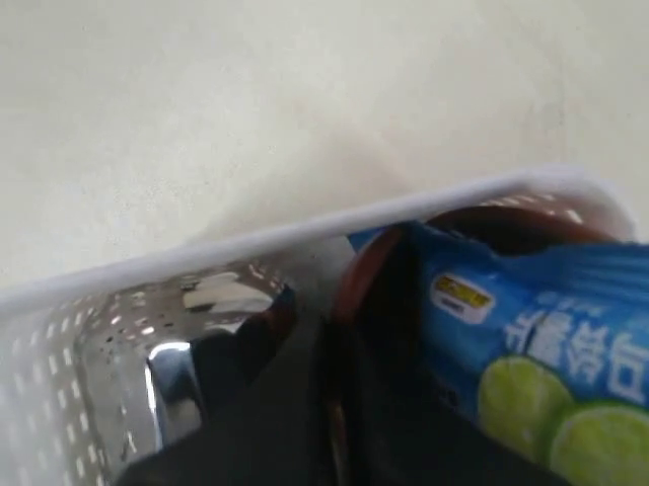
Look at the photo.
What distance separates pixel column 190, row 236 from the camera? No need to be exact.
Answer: 7 in
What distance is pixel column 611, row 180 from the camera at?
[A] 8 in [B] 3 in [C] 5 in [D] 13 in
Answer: A
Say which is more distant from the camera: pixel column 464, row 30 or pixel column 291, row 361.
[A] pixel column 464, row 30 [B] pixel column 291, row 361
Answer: A
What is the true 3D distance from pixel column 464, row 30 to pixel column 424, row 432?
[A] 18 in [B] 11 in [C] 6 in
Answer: C
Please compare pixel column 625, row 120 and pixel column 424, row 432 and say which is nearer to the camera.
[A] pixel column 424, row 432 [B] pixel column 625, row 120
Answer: A
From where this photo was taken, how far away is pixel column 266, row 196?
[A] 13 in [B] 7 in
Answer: B
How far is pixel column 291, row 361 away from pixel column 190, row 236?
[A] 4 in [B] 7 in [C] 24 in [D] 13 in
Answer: A
